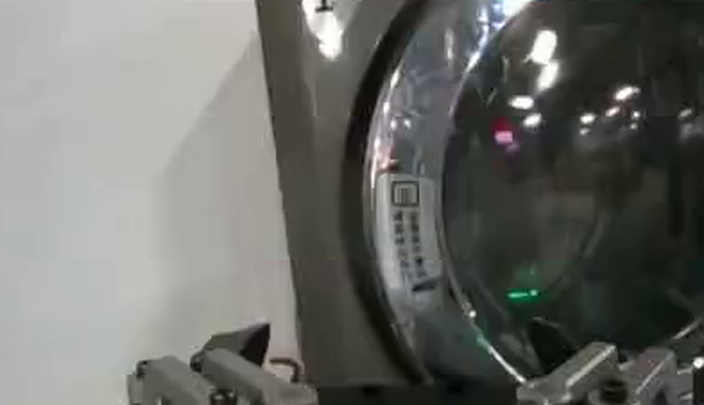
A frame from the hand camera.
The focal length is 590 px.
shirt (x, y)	Not visible
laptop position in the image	Not in view
